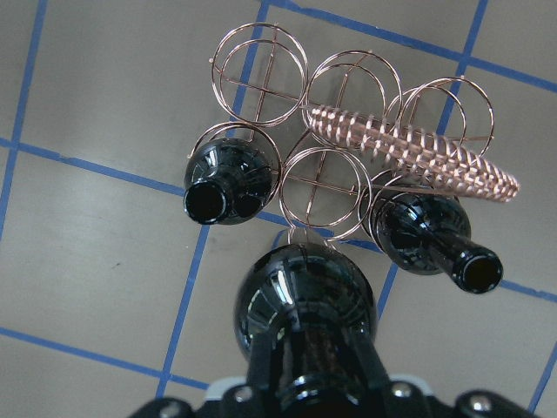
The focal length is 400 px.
Q1. From the camera, how far is the spot at pixel x=164, y=46?
A1. It's about 46 cm away.

Q2. From the camera, how far is the spot at pixel x=94, y=201?
A2. It's about 49 cm away.

Q3. From the camera, how far is the spot at pixel x=256, y=317?
A3. It's about 19 cm away.

Q4. From the camera, how far is the spot at pixel x=28, y=366?
A4. It's about 52 cm away.

Q5. From the camera, how far is the spot at pixel x=77, y=185?
A5. It's about 49 cm away.

